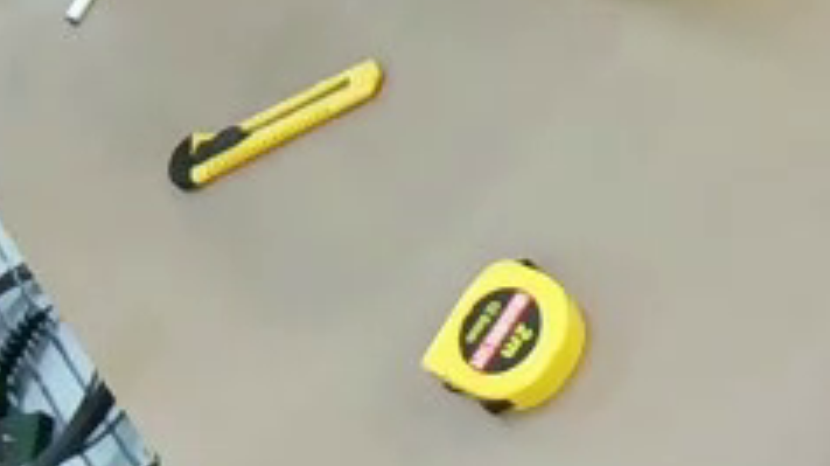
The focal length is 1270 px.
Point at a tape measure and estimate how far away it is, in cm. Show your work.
Pixel: (513, 341)
Edge pixels: (474, 399), (552, 282)
Span in the image = √((552 − 474)² + (399 − 282)²) = 141 px
Actual span ≈ 5.8 cm
Distance from the camera = focal length × actual span ÷ span in the image = 1270 × 5.8 ÷ 141 = 52.2 cm
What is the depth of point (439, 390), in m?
0.55
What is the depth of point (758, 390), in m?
0.47
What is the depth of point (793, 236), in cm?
50.2
